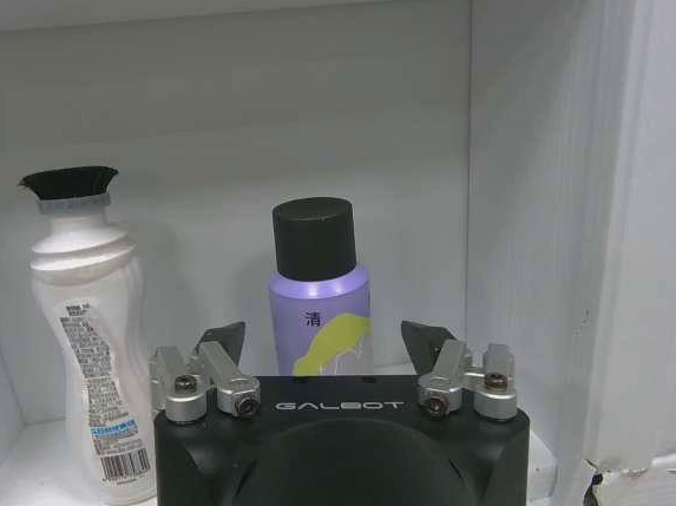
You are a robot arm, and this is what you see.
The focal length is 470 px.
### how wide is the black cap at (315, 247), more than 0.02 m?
yep

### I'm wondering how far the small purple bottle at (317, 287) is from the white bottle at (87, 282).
I get 0.088 m.

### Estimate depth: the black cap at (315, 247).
Around 0.184 m.

